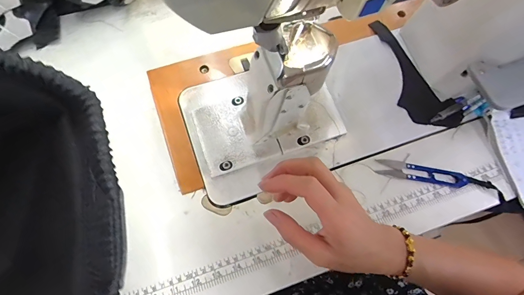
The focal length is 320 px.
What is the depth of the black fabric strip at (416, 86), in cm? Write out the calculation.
Edge pixels: (368, 25), (459, 124)
Physical span ≈ 20.5 cm
Span in the image = √((459 - 368)² + (124 - 25)²) = 134 px
Depth = focal length · physical span / span in the image = 320 · 20.5 / 134 = 49.0 cm
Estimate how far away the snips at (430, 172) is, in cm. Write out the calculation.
Edge pixels: (376, 162), (468, 177)
Physical span ≈ 12.6 cm
Span in the image = √((468 - 376)² + (177 - 162)²) = 93 px
Depth = focal length · physical span / span in the image = 320 · 12.6 / 93 = 43.4 cm
